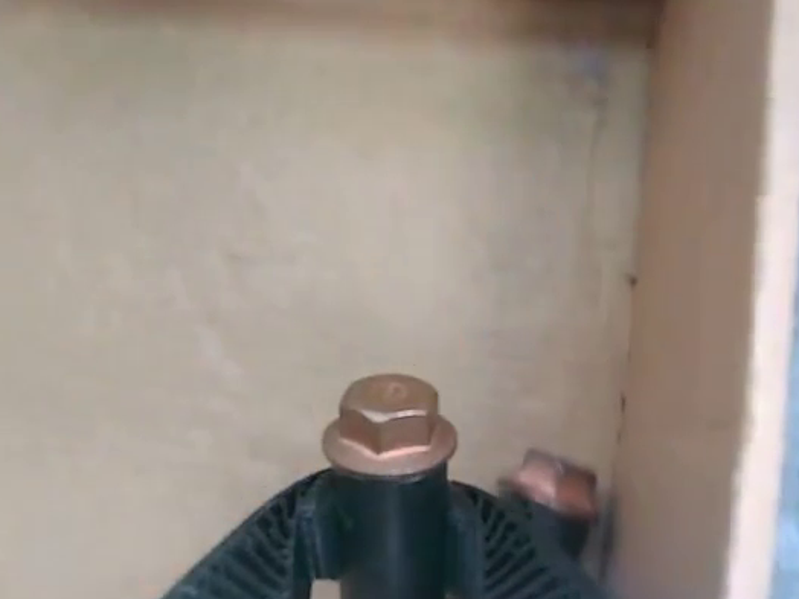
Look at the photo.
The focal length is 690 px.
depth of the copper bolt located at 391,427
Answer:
10.5 centimetres
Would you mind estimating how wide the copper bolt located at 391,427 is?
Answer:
2.0 centimetres
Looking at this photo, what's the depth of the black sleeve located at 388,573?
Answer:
11.3 centimetres
